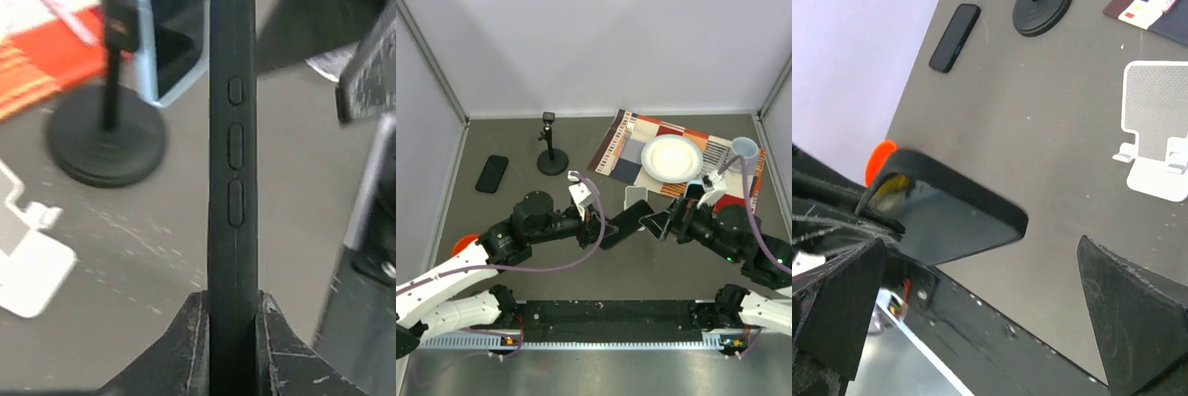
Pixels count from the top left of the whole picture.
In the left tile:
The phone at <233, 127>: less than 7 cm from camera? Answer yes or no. No
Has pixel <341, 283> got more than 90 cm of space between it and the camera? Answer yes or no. No
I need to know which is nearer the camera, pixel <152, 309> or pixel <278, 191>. Pixel <152, 309>
